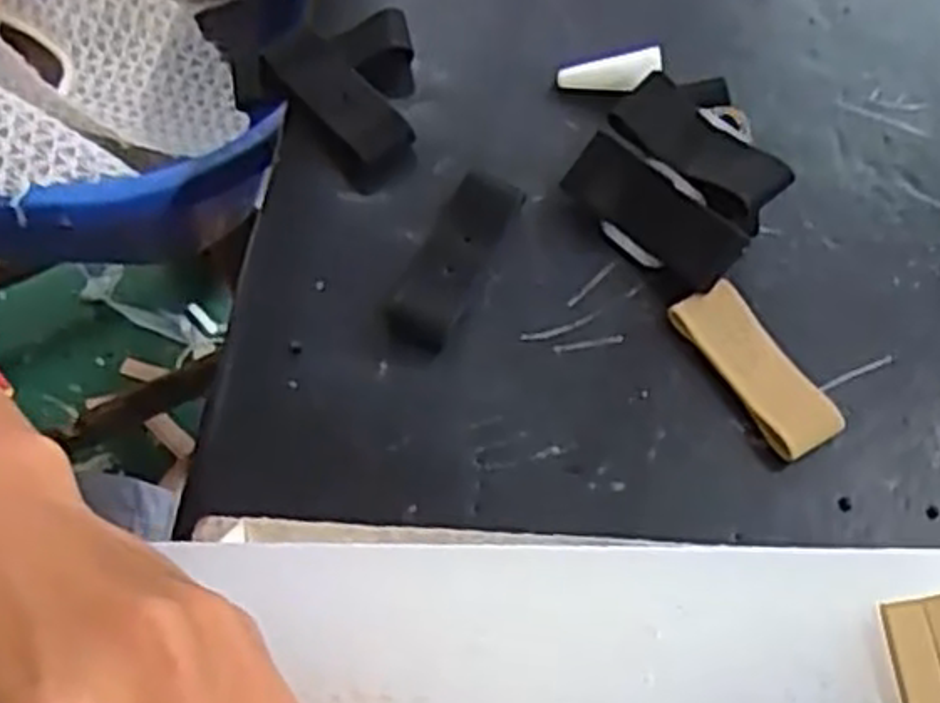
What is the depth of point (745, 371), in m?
0.323
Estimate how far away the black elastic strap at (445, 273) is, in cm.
33.7
